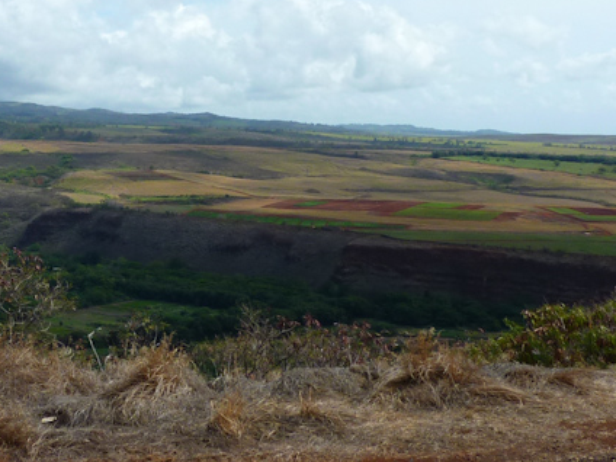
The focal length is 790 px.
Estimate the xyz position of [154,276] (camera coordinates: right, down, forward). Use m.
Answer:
(-13.36, 4.04, 68.05)

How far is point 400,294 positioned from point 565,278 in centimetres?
1076

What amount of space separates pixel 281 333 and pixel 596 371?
57.4 ft

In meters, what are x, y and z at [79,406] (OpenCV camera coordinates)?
(-2.48, 1.89, 8.49)

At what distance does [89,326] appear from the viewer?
48.6 metres

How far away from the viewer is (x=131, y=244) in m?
76.3

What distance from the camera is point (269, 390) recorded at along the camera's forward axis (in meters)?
9.71

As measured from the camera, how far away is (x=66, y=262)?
71.7 m

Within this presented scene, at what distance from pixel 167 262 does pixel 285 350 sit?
5130 cm

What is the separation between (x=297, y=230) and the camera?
7157 cm

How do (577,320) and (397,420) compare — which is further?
(577,320)

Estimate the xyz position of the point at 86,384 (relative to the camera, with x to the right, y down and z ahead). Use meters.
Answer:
(-2.64, 1.83, 9.34)

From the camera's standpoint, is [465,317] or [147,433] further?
[465,317]

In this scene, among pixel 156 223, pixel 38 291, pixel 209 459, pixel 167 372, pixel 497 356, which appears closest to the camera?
pixel 209 459

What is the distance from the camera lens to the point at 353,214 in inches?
3233

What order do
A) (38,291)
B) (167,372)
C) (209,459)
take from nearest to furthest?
(209,459) → (167,372) → (38,291)

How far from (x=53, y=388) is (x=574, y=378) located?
6.21 metres

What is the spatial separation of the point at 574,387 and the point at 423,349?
1.72 meters

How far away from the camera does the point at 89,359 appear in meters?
11.0

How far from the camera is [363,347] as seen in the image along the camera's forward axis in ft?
53.3

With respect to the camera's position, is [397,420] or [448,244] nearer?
[397,420]

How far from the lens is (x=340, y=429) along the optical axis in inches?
337

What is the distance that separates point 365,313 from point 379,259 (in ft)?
21.3
